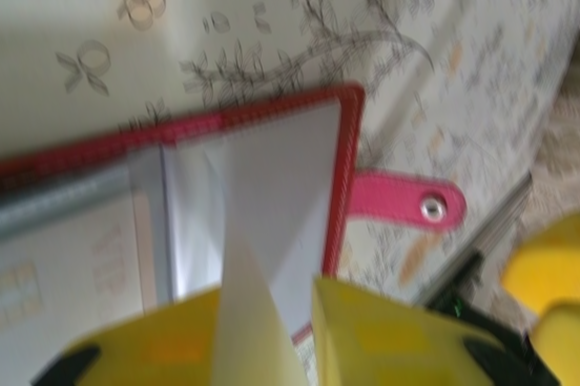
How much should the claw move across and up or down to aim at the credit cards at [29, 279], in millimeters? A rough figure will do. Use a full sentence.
Move 45 millimeters to the left and 19 millimeters up to align with the credit cards at [29, 279].
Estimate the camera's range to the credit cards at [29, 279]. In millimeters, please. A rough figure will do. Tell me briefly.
That's 72 millimeters.
